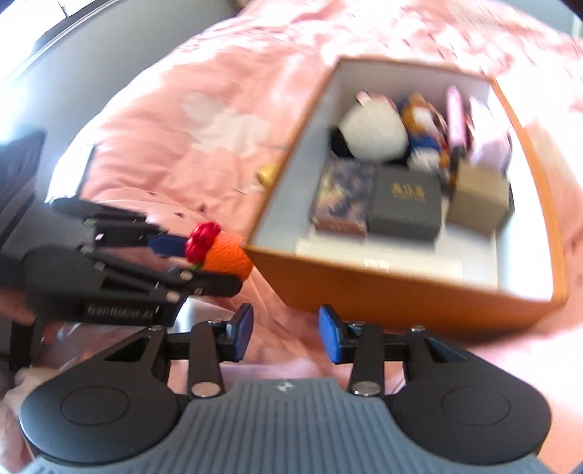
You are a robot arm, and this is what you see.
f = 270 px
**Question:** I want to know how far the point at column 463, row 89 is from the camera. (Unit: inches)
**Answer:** Around 10.1 inches

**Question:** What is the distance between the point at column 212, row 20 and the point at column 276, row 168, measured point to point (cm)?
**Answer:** Around 205.6 centimetres

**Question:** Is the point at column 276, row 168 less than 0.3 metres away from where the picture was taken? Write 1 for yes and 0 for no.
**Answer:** 1

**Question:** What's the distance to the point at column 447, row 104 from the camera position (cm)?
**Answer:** Around 28.5 centimetres

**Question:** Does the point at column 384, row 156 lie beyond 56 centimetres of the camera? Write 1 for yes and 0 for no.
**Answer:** 0

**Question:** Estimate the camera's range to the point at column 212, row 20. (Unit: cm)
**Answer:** Around 141.8 centimetres

